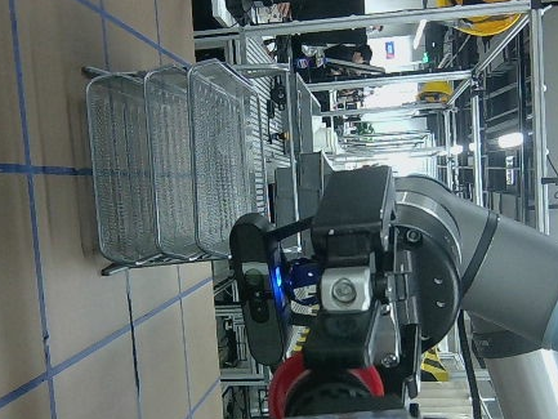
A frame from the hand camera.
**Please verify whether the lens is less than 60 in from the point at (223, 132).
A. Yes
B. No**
A

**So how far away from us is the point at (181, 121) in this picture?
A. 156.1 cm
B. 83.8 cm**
B

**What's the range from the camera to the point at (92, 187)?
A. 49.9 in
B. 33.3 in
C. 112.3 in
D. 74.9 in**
B

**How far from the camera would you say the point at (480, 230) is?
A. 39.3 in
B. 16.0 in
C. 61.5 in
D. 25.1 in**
B

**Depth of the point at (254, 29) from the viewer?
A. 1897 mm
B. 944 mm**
A

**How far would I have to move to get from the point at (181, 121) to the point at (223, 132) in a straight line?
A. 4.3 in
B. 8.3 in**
A

